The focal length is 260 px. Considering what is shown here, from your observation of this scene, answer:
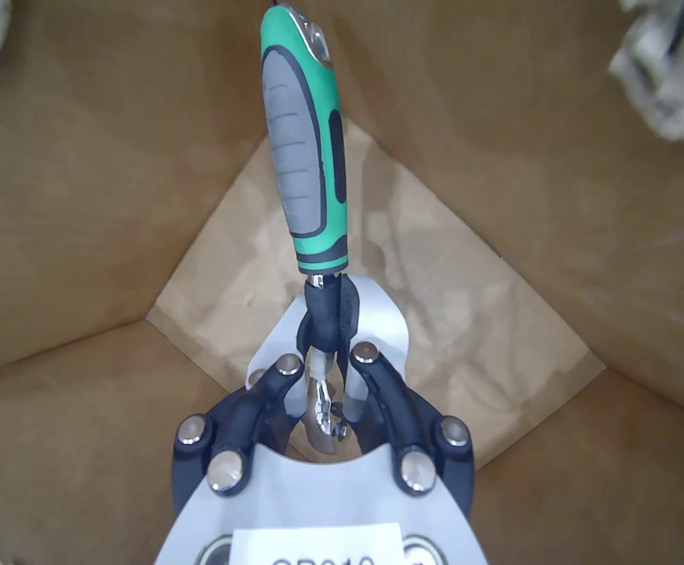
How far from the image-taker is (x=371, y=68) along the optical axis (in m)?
0.10

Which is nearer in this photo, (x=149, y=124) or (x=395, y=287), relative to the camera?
(x=149, y=124)

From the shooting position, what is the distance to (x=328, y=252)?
0.10 metres

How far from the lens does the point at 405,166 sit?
16.5 cm

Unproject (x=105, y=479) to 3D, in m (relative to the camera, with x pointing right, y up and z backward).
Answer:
(-0.110, -0.096, -0.120)

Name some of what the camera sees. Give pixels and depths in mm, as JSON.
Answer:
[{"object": "ratchet wrench", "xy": [306, 159], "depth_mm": 80}]

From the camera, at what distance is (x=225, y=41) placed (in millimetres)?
105

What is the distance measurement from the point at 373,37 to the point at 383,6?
0.02 meters

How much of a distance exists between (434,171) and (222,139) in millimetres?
124

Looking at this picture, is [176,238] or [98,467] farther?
[176,238]

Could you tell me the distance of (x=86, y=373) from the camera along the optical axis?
151 millimetres

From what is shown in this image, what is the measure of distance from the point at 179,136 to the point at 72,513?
0.18 m

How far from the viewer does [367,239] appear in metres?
0.18

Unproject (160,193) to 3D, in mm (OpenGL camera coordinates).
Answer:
(-96, 50, -143)

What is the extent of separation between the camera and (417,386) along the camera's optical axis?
19.3cm

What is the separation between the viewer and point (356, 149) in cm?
17.0

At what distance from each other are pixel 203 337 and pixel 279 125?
185 mm

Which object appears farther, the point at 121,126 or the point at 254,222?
the point at 254,222
